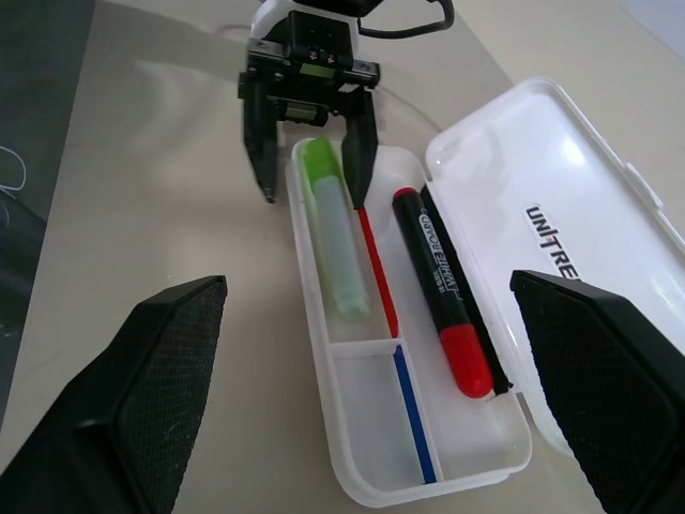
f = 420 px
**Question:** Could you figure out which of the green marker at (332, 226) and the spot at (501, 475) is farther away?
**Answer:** Looks like the green marker at (332, 226).

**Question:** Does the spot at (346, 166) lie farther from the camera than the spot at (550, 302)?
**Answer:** Yes.

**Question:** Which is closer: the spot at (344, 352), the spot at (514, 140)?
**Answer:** The spot at (344, 352) is nearer.

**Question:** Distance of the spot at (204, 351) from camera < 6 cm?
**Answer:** No.

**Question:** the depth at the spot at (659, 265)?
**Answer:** Close to 19.7 cm.

